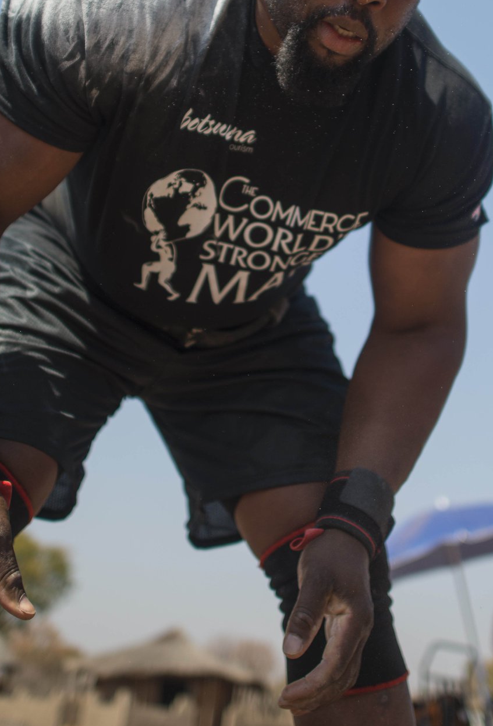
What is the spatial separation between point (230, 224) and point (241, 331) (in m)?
0.37

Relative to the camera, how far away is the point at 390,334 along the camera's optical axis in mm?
2470

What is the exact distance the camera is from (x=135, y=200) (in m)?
2.29

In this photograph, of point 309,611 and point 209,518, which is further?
point 209,518

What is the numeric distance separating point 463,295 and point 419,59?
1.95 ft

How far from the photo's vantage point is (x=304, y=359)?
103 inches

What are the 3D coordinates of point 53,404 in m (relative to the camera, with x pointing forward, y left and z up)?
(2.28, 0.44, -0.09)

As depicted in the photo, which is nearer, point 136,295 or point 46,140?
point 46,140

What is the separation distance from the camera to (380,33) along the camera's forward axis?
83.7 inches

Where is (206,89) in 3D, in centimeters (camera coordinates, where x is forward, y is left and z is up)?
(215, 9, 60)

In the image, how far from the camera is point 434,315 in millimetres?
2472

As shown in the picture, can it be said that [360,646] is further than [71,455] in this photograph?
No

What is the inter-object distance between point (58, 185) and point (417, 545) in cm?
764

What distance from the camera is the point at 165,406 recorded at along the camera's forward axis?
2.65 m

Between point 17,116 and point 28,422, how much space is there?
659 mm

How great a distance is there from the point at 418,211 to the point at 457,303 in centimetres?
26

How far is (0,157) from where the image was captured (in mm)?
2019

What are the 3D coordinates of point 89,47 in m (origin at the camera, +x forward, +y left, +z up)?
(2.06, 0.33, 0.67)

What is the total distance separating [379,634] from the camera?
7.04 ft

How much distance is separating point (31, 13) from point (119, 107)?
0.88ft

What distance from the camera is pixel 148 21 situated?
6.87 ft
